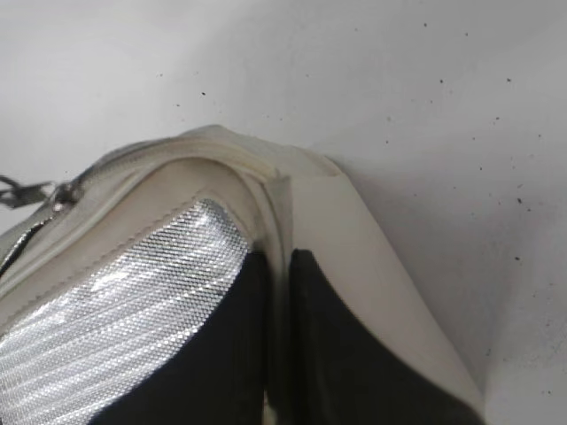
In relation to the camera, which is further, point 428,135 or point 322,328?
point 428,135

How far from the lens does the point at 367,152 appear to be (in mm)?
191

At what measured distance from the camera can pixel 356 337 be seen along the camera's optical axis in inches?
3.06

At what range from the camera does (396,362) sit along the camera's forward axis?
0.231ft

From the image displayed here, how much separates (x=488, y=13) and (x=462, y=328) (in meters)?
0.130

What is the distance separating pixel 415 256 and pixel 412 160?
0.041 metres

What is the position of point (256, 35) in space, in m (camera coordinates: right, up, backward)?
(-0.013, 0.075, -0.203)

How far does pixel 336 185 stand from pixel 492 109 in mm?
69

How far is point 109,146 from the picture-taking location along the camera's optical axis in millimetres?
229

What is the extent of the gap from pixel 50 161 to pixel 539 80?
0.785 ft

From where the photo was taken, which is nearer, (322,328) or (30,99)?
(322,328)

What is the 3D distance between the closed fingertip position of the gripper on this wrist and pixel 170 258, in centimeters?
4.3

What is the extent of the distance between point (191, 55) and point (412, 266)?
0.143m

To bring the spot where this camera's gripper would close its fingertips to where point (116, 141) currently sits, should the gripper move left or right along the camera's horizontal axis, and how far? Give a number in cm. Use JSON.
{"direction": "left", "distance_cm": 8.7}

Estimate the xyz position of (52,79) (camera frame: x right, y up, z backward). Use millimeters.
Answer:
(-126, 63, -237)

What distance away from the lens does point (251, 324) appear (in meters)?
0.083

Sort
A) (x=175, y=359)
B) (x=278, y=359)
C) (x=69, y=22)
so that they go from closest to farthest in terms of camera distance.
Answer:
(x=175, y=359) → (x=278, y=359) → (x=69, y=22)

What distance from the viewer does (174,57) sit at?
0.215 metres

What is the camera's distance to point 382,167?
190 millimetres

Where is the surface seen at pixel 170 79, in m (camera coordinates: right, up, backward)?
(-0.057, 0.058, -0.217)

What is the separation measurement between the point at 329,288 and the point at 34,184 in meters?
0.215

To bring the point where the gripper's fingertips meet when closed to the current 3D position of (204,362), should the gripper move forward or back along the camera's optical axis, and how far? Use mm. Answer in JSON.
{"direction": "back", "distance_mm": 51}

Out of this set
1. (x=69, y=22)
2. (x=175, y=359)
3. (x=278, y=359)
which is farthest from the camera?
(x=69, y=22)

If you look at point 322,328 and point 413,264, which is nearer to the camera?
point 322,328

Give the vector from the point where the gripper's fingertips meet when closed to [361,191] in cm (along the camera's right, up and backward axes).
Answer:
(3.5, 2.8, -7.2)

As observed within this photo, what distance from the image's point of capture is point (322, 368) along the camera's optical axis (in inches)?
2.68

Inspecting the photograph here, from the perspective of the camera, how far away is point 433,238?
186 mm
